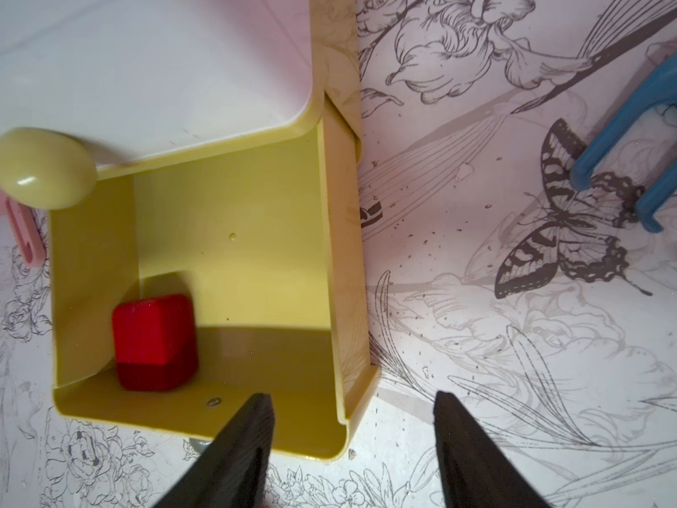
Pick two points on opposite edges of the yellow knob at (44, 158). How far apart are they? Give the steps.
True span ≈ 2.7 cm
Edges: (33, 206), (51, 131)
Span in the image = √((51 - 33)² + (206 - 131)²) = 77 px
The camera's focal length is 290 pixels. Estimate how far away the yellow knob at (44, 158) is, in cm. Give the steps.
Distance = focal length × true span / span in the image = 290 × 2.7 / 77 = 10.2 cm
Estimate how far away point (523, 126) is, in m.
0.15
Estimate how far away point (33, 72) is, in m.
0.08
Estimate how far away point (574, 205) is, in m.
0.15
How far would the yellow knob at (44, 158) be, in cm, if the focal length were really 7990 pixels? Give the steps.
Distance = focal length × true span / span in the image = 7990 × 2.7 / 77 = 280.2 cm
